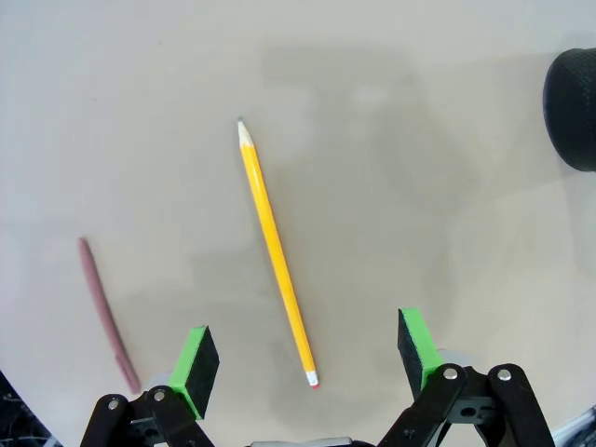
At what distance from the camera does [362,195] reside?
188 mm

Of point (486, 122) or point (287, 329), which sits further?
point (287, 329)

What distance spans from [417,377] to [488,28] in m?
0.19

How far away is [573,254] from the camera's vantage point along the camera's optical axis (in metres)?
0.19

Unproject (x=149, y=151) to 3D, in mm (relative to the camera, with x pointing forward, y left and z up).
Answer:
(189, 91, 48)

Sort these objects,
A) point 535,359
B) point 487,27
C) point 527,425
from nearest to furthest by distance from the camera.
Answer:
point 527,425 < point 487,27 < point 535,359

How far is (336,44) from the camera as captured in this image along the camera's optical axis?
163 mm

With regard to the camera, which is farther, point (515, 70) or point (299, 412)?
point (299, 412)

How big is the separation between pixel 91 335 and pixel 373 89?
28.3 centimetres

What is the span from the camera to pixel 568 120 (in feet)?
0.46

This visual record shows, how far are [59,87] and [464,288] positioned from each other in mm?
308

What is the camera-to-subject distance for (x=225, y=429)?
26.1 cm

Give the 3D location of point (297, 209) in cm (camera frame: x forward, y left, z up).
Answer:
(19.4, 0.1, 1.1)

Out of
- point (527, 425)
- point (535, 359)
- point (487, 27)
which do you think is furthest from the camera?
point (535, 359)

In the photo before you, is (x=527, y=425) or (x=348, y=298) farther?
(x=348, y=298)

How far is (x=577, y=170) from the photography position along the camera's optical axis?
16.8cm

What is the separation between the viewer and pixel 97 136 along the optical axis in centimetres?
18.9

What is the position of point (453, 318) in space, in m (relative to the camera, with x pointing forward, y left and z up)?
(0.208, -0.104, -0.061)

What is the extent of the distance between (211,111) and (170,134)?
0.03m

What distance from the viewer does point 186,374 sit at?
0.359 feet

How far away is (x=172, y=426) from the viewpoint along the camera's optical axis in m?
0.08

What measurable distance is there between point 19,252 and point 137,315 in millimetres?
133

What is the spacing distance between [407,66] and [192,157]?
13.2 cm
